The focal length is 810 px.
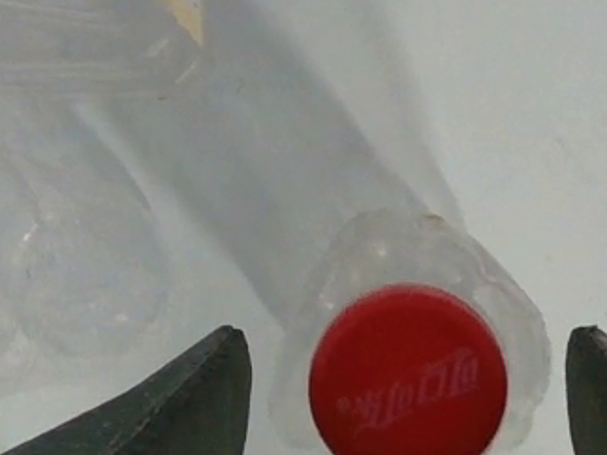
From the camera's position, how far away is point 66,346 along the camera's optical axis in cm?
28.4

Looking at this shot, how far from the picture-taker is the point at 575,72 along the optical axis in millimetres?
273

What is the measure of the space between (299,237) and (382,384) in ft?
0.537

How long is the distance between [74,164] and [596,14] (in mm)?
187

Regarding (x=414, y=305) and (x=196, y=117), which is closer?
(x=414, y=305)

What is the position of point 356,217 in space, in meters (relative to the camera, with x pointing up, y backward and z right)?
(0.004, -0.277, 0.019)

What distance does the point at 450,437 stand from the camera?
11.4 centimetres

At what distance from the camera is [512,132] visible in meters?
0.274

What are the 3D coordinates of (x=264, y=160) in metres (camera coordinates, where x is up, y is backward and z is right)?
(0.023, -0.281, -0.012)

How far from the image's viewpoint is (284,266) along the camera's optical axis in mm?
279

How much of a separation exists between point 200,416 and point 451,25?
199 millimetres

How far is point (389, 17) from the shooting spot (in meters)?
0.281

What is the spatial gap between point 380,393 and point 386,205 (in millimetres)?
164

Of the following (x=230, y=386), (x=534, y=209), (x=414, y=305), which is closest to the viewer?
(x=414, y=305)

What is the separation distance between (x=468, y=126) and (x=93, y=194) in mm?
130

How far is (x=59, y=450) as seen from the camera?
9.4 cm

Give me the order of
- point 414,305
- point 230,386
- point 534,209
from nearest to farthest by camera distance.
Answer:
1. point 414,305
2. point 230,386
3. point 534,209

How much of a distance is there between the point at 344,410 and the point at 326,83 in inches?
7.08

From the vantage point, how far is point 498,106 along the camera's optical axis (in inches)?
10.83

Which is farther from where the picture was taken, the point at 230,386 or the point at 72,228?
the point at 72,228

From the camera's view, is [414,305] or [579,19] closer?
[414,305]

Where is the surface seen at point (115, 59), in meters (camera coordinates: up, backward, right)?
(0.047, -0.236, -0.052)

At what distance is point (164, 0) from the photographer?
8.56 inches
